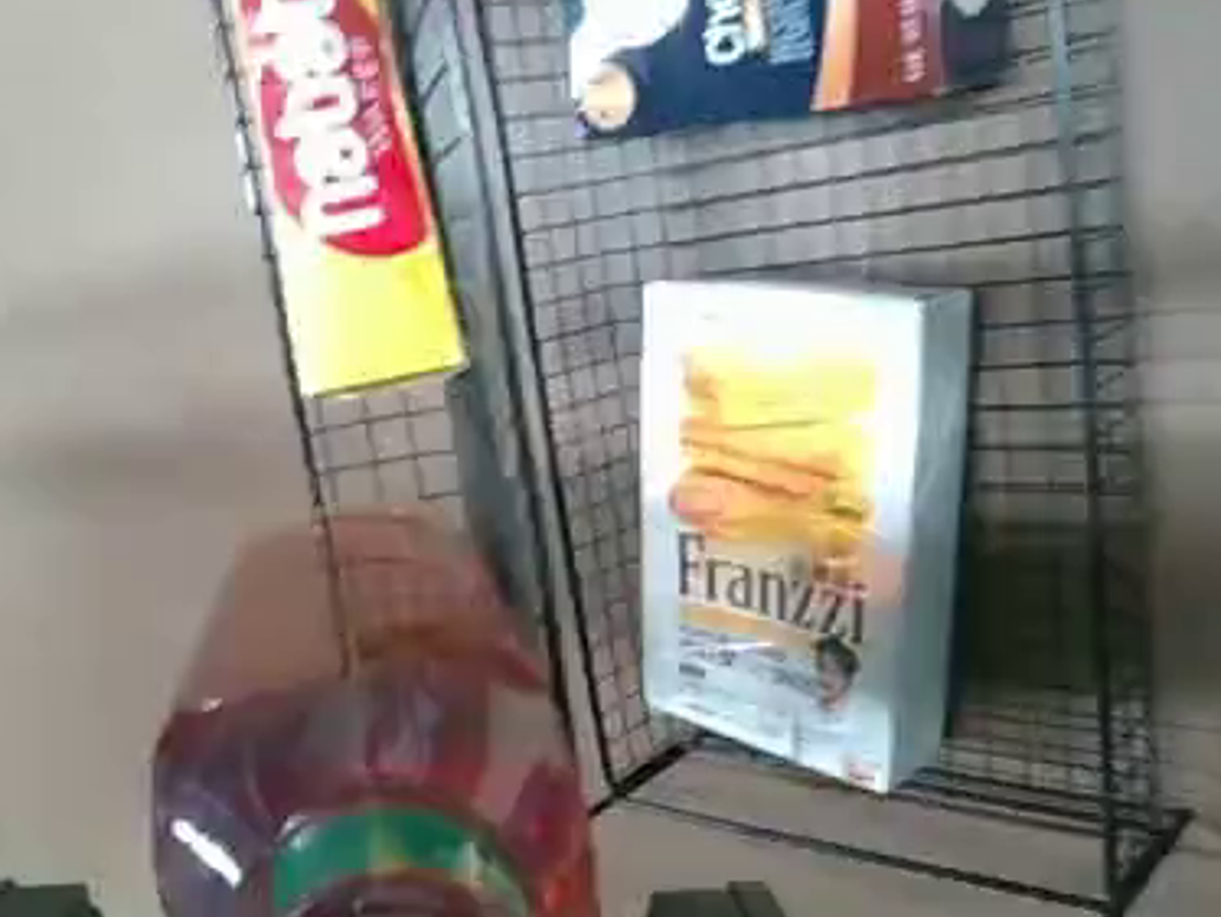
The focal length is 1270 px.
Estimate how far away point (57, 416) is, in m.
0.824
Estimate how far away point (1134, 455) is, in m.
0.369
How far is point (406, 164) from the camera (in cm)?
26.5
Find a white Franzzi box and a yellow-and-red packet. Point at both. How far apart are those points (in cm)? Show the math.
White Franzzi box: at (804, 520), depth ≈ 39.3 cm
Yellow-and-red packet: at (331, 112), depth ≈ 25.8 cm
Gap in the image plane ≈ 15.8 cm
Depth gap = 39.3 - 25.8 = 13.5 cm
Straight-line distance = √(gap in the image plane² + depth gap²) = √(15.8² + 13.5²) = 20.8 cm
